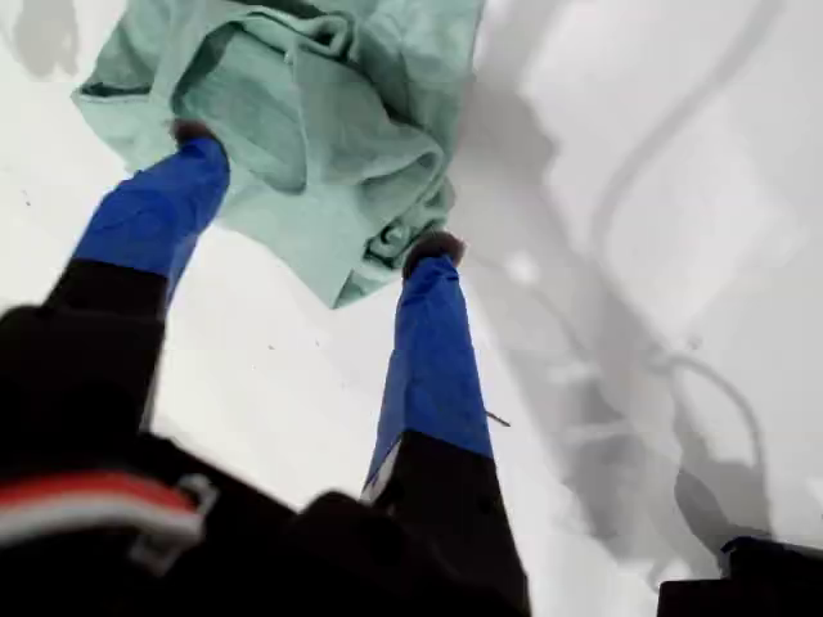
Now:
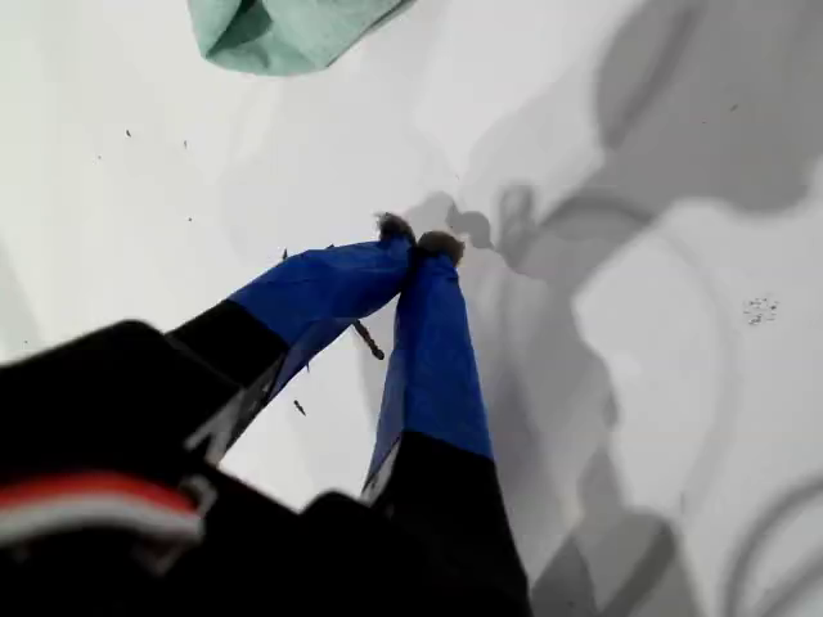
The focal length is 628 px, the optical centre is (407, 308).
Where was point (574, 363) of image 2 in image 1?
[643, 344]
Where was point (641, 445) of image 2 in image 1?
[702, 373]
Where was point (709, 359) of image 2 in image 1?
[714, 311]
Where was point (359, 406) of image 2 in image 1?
[525, 428]
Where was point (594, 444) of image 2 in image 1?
[676, 384]
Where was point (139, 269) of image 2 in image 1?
[337, 408]
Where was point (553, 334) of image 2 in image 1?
[624, 334]
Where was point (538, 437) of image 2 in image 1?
[643, 395]
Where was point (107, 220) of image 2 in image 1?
[300, 387]
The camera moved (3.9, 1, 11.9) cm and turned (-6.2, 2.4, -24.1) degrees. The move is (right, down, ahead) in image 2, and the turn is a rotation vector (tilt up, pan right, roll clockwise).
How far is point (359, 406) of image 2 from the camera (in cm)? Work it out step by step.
In image 1: (525, 428)
Lens distortion: small
Corrected for the turn = (525, 428) rotated by (6.2, -2.4, 24.1) degrees = (453, 391)
Shift in x = 453 − 359 = 94 px
Pixels from centre = 453 − 407 = 46 px
Depth = (focal length × move right − pixels from centre × move ahead) ÷ shift = (628 × 3.9 − 46 × 11.9) ÷ 94 = (2449.2 − 547.4) ÷ 94 = 1901.8 ÷ 94 = 20.2 cm
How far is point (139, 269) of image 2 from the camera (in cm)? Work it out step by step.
In image 1: (337, 408)
Lens distortion: small
Corrected for the turn = (337, 408) rotated by (6.2, -2.4, 24.1) degrees = (291, 299)
Shift in x = 291 − 139 = 152 px
Pixels from centre = 291 − 407 = -116 px
Depth = (focal length × move right − pixels from centre × move ahead) ÷ shift = (628 × 3.9 − (-116) × 11.9) ÷ 152 = (2449.2 − (-1380.4)) ÷ 152 = 3829.6 ÷ 152 = 25.2 cm
